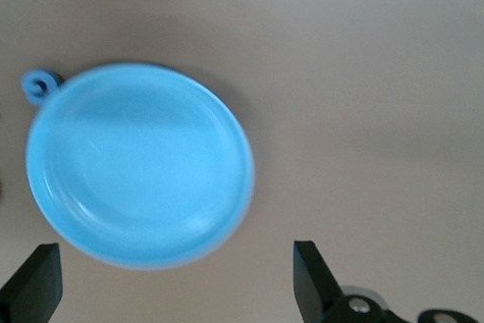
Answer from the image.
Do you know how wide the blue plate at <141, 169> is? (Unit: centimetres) about 19.7 cm
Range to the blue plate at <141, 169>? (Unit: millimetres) about 366 mm
